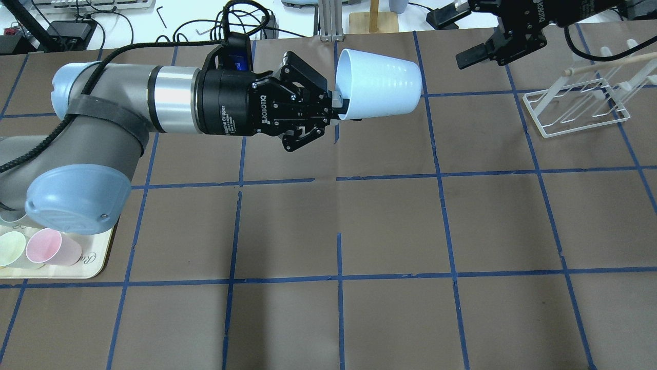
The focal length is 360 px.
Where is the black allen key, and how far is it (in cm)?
(159, 14), 127.9 cm
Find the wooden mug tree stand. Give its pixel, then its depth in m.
(374, 21), 1.146 m
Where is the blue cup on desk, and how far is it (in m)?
(397, 6), 1.179 m
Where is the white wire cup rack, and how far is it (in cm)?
(568, 107), 90.0 cm
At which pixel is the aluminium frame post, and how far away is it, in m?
(331, 19), 0.994 m
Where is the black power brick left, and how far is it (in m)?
(64, 35), 1.225 m
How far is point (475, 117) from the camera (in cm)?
93.7
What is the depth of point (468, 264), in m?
0.78
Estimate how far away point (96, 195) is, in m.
0.32
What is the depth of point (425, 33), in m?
1.06
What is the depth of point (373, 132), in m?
0.94
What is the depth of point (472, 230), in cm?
81.4
